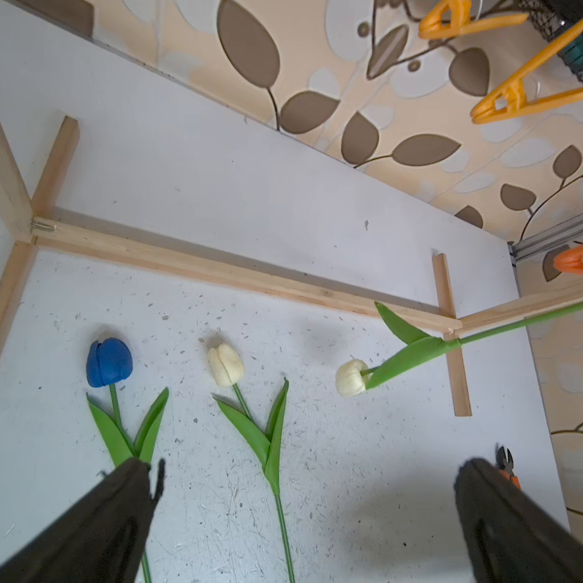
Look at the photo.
Prompt: How much left-right adjustment before the fingers are lined up with the cream tulip at 225,363?
Response: left: 8.6 centimetres

Prompt: What's the range from the camera to the cream tulip at 225,363?
Response: 34.4 centimetres

Prompt: Would a 7.6 centimetres advance of the TCP along its approach vector fall short of the blue tulip at 109,355? Write 1 for yes and 0 for no.
Response: 1

